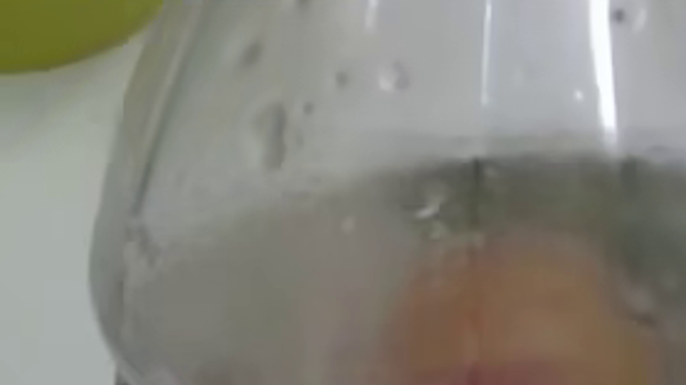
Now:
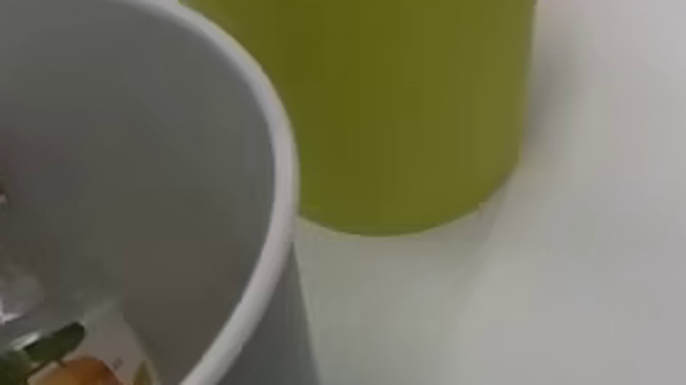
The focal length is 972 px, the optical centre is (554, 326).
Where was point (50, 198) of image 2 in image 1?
out of view
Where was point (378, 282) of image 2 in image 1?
out of view
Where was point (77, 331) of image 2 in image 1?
out of view
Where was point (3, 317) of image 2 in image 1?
out of view
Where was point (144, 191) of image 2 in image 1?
out of view
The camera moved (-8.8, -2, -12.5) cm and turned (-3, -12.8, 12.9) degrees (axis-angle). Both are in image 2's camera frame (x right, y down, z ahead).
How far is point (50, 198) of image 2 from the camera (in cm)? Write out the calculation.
Same point in image 1: out of view, so can't triangulate
Depth ~ 36.3 cm
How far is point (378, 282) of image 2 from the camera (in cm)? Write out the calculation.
Same point in image 1: out of view, so can't triangulate
Depth ~ 52.3 cm
